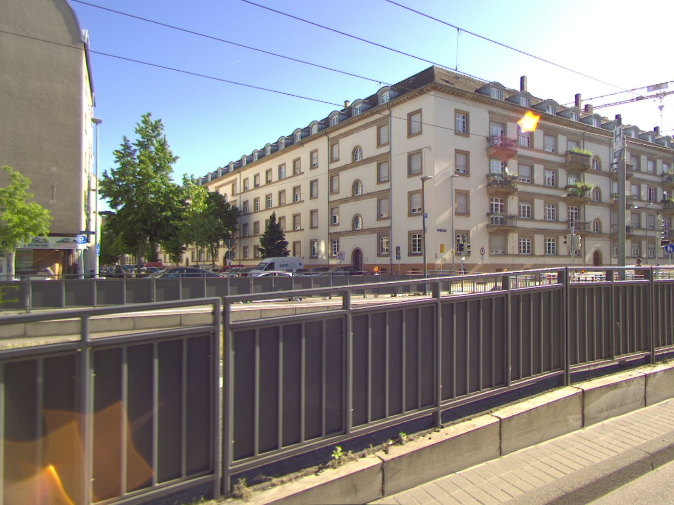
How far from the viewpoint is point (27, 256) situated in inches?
1117

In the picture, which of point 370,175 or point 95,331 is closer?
point 95,331

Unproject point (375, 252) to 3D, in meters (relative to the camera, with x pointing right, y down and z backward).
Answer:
(3.50, 0.00, -37.20)

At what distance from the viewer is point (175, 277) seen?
12552 mm

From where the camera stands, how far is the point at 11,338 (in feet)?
27.9

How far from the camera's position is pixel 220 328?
9554mm

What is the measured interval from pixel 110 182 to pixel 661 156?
197 feet

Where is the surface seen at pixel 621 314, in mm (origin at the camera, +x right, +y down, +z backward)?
(2779, 580, -3912)

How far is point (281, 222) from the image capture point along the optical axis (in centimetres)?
5218

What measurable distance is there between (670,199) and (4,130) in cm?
6478

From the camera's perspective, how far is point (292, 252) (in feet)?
163

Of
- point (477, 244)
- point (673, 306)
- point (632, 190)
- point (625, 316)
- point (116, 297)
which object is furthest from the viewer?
point (632, 190)

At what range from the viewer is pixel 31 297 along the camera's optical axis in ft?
36.0

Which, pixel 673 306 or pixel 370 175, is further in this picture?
pixel 370 175

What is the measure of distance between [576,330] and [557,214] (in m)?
41.0

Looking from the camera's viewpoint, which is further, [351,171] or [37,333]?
[351,171]

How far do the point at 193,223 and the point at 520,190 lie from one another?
2790 cm

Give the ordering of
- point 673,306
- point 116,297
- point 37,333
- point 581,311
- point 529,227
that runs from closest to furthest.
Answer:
point 581,311 < point 673,306 < point 37,333 < point 116,297 < point 529,227

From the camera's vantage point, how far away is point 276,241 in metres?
44.3

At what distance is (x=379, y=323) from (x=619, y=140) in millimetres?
6404

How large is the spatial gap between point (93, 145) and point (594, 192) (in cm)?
4479

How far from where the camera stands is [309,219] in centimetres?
4624

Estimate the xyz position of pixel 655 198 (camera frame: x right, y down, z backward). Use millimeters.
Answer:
(38408, -6308, -48177)
